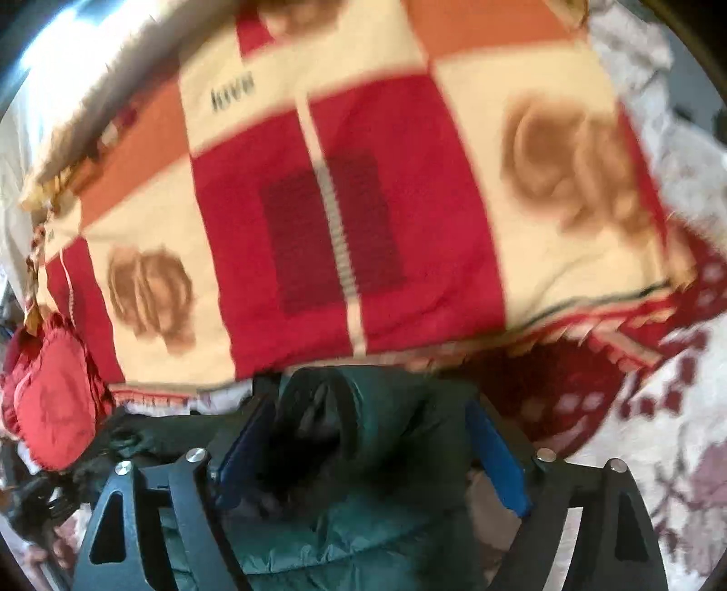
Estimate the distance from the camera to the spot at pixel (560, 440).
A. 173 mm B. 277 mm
A. 173 mm
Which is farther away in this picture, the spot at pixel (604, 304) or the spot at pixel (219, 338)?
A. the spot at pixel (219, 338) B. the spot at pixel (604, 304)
A. the spot at pixel (219, 338)
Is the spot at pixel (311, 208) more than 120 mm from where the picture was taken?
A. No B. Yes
B. Yes
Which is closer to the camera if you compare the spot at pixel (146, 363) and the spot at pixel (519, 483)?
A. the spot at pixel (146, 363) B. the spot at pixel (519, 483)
B. the spot at pixel (519, 483)
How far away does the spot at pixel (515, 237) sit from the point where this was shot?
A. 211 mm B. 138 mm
A. 211 mm
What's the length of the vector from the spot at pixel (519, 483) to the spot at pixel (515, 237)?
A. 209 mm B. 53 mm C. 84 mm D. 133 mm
A. 209 mm
